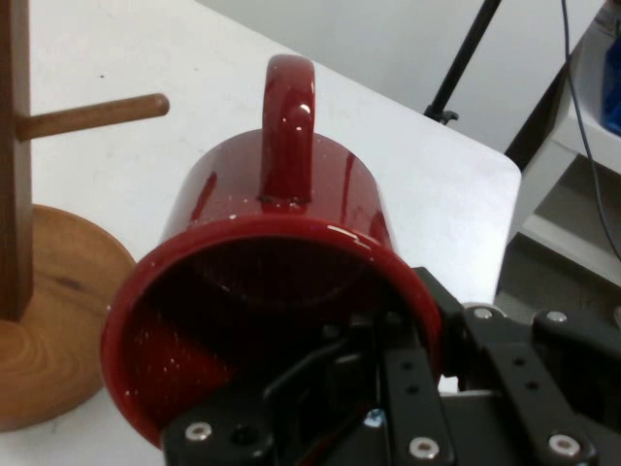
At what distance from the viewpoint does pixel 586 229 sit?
113.8cm

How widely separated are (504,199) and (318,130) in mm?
188

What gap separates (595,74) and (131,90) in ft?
3.008

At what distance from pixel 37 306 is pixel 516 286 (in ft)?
3.690

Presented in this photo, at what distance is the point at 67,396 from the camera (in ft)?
0.967

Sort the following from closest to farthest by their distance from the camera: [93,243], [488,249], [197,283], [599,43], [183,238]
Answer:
[183,238]
[197,283]
[93,243]
[488,249]
[599,43]

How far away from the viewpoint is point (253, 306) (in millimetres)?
229

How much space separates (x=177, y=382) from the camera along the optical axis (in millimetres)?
182

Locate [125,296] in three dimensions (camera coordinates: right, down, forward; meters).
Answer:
(-0.044, 0.015, 0.141)

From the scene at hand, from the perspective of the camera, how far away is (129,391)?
157 millimetres

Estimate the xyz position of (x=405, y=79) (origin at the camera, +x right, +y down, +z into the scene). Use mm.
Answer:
(162, -265, 1018)

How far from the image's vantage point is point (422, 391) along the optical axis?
11.2cm

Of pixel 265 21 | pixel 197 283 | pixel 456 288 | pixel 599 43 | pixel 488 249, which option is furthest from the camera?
pixel 599 43

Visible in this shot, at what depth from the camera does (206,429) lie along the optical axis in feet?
0.365

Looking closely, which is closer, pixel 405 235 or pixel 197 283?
pixel 197 283

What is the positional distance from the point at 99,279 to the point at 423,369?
0.890 feet

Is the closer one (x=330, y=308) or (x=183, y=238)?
(x=183, y=238)

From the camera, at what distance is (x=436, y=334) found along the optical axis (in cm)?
15.5

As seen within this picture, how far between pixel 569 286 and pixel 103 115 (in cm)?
128.6

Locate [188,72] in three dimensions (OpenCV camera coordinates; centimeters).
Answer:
(-11.4, -14.9, 54.9)

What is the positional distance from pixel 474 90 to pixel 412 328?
2.954ft

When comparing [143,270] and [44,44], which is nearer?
[143,270]

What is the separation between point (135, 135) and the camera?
46.5cm
